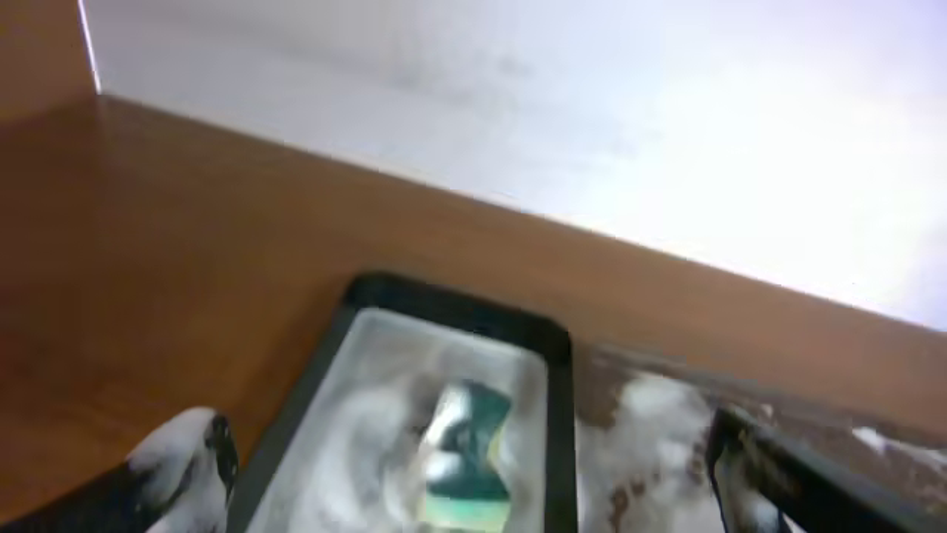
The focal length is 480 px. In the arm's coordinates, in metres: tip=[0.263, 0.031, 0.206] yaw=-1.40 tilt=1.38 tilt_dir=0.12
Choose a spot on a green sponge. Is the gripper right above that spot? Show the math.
Green sponge: pixel (472, 443)
Going straight down, the gripper lands: below the image
Offset right in the image ≈ 0.043 m
Offset up in the image ≈ 0.119 m
Image right, in the arm's axes = (cos(yaw), sin(yaw)) = (cos(-1.40), sin(-1.40)) = (0.170, -0.985)
Image up, in the arm's axes = (-sin(yaw), cos(yaw)) = (0.985, 0.170)
Move = offset right × image right + offset up × image up = 0.043 × (0.170, -0.985) + 0.119 × (0.985, 0.170) = (0.125, -0.022) m
Target = tip + move = (0.263, 0.031) + (0.125, -0.022) = (0.388, 0.009) m
Length of the move = √(0.125² + (-0.022)²) = 0.127 m
Lined up (within 0.02 m)? 0.127 ≥ 0.02, so no
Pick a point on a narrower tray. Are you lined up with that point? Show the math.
Narrower tray: pixel (551, 369)
Going straight down, the gripper lands: below the image
Offset right in the image ≈ 0.118 m
Offset up in the image ≈ 0.220 m
Image right, in the arm's axes = (cos(yaw), sin(yaw)) = (cos(-1.40), sin(-1.40)) = (0.170, -0.985)
Image up, in the arm's axes = (-sin(yaw), cos(yaw)) = (0.985, 0.170)
Move = offset right × image right + offset up × image up = 0.118 × (0.170, -0.985) + 0.220 × (0.985, 0.170) = (0.237, -0.079) m
Target = tip + move = (0.263, 0.031) + (0.237, -0.079) = (0.500, -0.048) m
Length of the move = √(0.237² + (-0.079)²) = 0.250 m
Lined up (within 0.02 m)? 0.250 ≥ 0.02, so no
